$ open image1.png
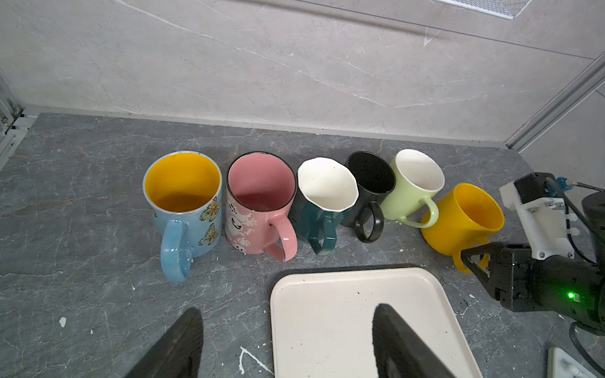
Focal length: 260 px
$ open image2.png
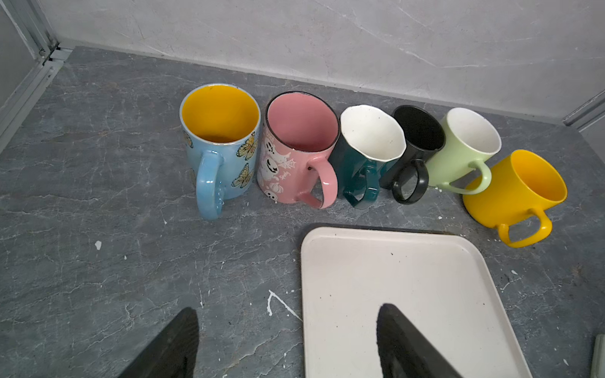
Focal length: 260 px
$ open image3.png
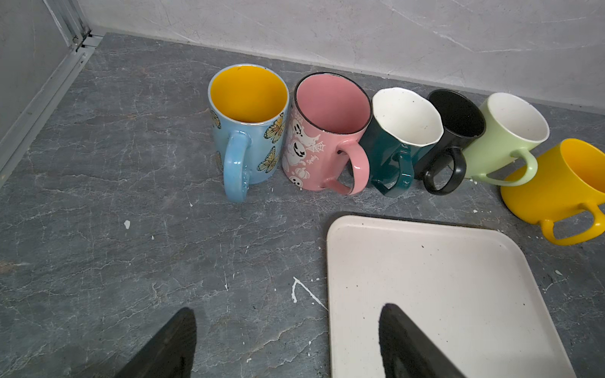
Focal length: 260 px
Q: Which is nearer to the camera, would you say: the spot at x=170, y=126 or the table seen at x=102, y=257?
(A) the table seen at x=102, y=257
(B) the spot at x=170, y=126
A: A
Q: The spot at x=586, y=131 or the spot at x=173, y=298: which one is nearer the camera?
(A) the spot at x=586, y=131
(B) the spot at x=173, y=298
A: B
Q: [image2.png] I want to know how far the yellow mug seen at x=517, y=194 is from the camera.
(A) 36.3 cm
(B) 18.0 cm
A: A
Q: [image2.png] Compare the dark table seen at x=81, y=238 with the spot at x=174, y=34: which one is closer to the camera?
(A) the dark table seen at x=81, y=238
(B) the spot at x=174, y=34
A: A
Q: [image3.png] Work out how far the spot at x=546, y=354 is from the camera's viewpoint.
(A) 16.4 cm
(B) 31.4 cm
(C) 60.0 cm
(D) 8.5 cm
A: B
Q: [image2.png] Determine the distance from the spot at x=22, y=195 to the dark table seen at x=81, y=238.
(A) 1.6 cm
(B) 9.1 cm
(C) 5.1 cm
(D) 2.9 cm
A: B
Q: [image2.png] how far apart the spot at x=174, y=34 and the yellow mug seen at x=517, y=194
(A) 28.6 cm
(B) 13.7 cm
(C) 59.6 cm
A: C
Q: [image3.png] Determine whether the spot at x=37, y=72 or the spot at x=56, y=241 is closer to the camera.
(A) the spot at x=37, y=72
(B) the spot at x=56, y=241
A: B
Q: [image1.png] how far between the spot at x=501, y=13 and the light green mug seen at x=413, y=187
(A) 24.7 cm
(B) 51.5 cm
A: A
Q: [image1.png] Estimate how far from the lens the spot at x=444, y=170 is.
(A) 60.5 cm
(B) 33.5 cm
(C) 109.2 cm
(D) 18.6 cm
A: A
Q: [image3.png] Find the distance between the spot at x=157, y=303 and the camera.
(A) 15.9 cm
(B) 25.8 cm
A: B
